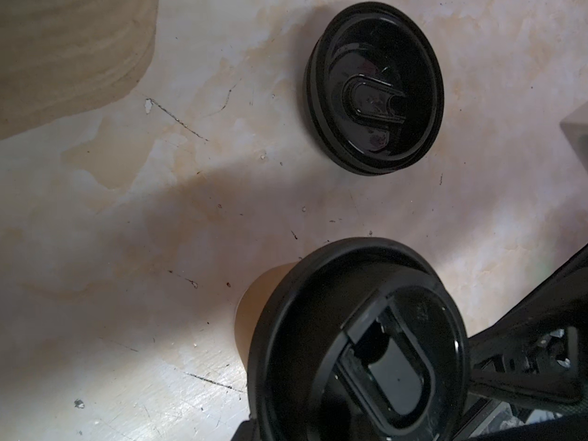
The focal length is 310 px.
How would the gripper need to translate, in its own coordinates, for its tips to touch the black lid @ (373, 69), in centimeters?
4.7 cm to the right; 9.9 cm up; 17.3 cm forward
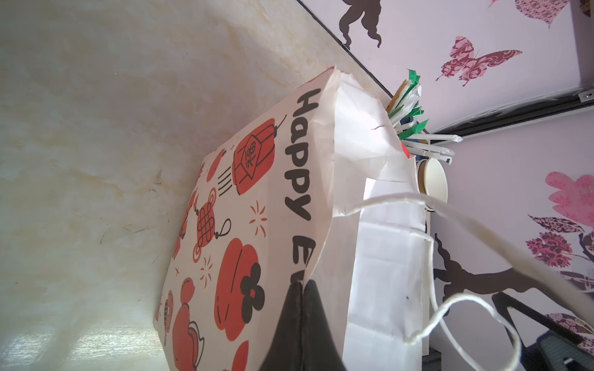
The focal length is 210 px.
How would the gripper need to translate, in its own coordinates, for its tips to touch the bag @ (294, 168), in centimeters?
0.3 cm to the left; 3.9 cm up; 4.7 cm forward
